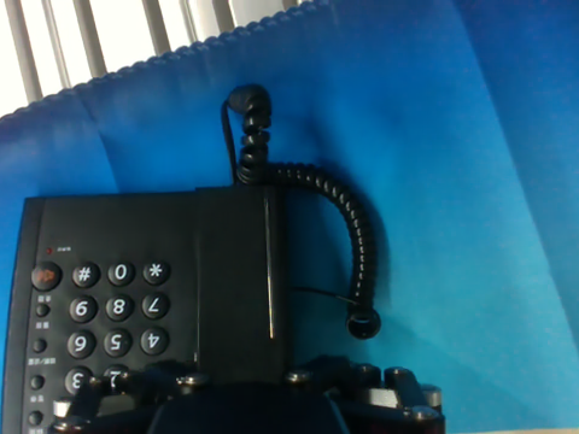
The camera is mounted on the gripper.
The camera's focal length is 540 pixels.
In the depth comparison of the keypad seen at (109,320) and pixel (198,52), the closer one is the keypad seen at (109,320).
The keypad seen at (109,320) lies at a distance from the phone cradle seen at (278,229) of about 97 millimeters.
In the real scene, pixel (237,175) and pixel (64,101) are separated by 108 millimeters, point to point.
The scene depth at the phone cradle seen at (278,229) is 290 millimeters.
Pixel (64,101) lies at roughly 303 millimeters from the camera.
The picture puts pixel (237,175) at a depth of 299 millimeters.
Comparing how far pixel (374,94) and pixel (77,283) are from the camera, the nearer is pixel (77,283).
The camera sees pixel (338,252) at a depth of 307 millimeters.
